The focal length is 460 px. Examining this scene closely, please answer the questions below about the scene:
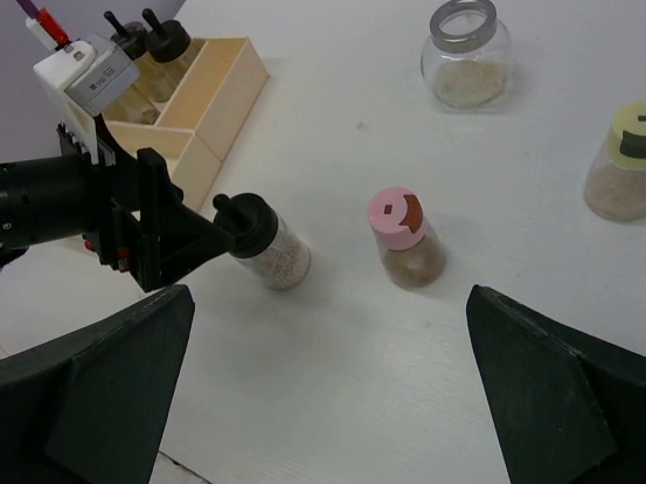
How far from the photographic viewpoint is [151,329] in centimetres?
12.0

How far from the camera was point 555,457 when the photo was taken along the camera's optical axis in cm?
9.0

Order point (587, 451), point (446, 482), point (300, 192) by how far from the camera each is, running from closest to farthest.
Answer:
point (587, 451), point (446, 482), point (300, 192)

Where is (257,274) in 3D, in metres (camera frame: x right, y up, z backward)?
(-0.068, -0.033, -0.482)

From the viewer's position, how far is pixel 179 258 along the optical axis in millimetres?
343

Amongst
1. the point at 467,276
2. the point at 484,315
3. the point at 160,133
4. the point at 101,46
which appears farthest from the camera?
the point at 160,133

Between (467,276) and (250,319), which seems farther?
(250,319)

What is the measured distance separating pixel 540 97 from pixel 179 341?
51.8cm

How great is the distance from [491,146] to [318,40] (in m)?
0.337

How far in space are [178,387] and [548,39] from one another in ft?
1.965

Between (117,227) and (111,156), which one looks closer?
(111,156)

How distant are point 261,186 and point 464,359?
0.329 meters

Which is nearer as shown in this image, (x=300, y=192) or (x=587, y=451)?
(x=587, y=451)

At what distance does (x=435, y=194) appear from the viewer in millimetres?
508

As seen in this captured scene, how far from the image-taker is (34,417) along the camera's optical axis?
0.075 m

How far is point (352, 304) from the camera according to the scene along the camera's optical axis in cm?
48.3

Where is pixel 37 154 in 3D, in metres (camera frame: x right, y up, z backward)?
(-0.468, 0.143, -0.748)

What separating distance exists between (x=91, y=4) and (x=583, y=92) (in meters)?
0.764

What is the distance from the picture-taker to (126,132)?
0.654m

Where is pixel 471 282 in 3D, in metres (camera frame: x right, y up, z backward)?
(0.146, -0.039, -0.451)

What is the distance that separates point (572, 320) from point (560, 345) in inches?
14.26

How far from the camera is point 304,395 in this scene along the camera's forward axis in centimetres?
45.7

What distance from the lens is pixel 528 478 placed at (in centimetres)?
10.3
